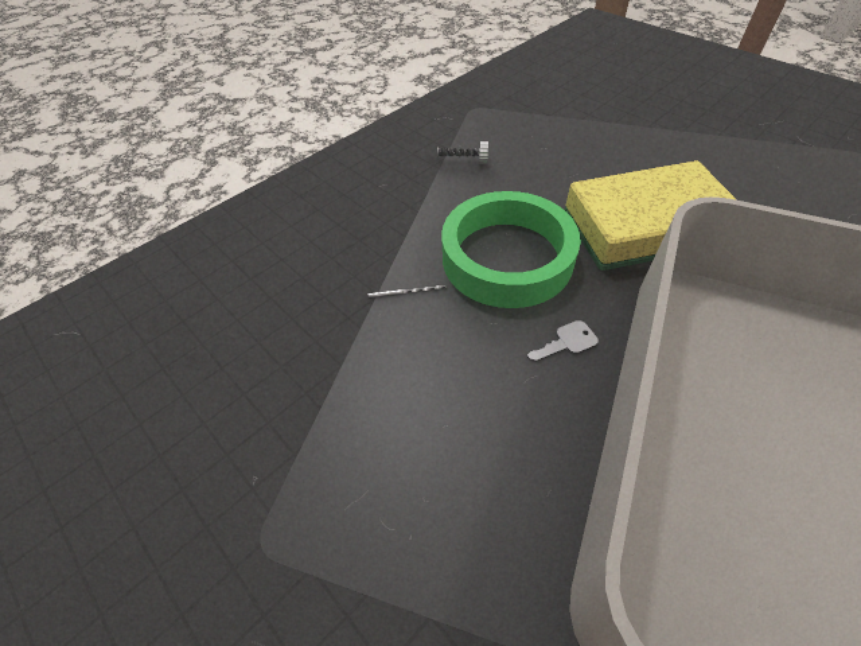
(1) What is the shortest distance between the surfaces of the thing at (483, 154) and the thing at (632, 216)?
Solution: 0.09 metres
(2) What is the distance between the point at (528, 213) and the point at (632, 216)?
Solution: 0.07 metres
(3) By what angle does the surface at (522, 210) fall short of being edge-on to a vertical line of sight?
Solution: 0°
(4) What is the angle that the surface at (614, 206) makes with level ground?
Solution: 0°
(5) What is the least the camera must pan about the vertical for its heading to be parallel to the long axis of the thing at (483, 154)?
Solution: 82°
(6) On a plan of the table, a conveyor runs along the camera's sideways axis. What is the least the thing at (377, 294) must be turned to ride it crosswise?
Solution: 86°
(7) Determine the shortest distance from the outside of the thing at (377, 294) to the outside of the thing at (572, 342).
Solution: 0.08 metres
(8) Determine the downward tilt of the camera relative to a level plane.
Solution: 53°
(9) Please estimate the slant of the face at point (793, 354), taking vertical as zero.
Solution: 90°
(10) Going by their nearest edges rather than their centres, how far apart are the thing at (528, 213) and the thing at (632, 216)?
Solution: 0.01 metres
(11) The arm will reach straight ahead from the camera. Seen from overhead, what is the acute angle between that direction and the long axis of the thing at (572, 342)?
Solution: 69°
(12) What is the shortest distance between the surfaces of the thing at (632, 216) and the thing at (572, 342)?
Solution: 0.05 metres
